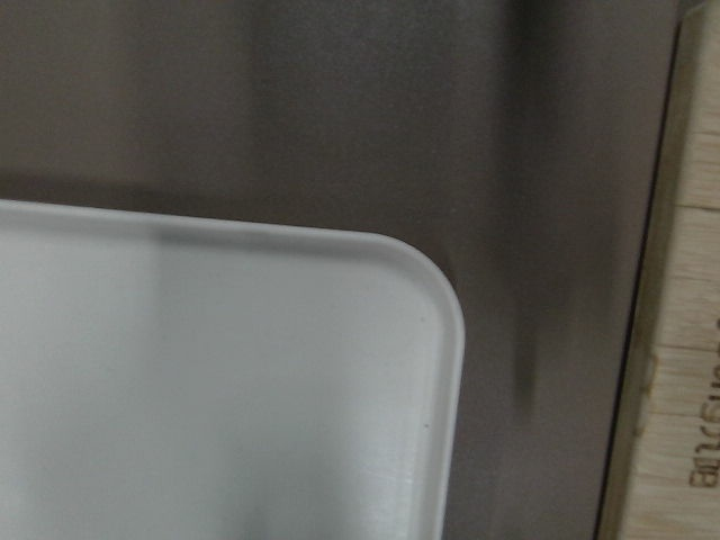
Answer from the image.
How far does the camera sit from the point at (171, 217)? Tell me briefly.
=> About 18.0 cm from the camera.
Estimate, in the real 3D scene, the distance from the point at (80, 352) to the point at (389, 84). Tell me briefly.
=> About 14.4 cm, straight-line.
What's the range from the camera to the point at (87, 129)? Tell me briefly.
=> Its depth is about 17.7 cm.
Depth estimate for the point at (336, 97), please. Tell me briefly.
=> I'd estimate 17.6 cm.
Would the point at (80, 352) be more than 8.6 cm from the camera in this shot?
=> yes
dist the point at (336, 97) to the point at (87, 129)? Tell me briefly.
=> Looks like 8.6 cm.
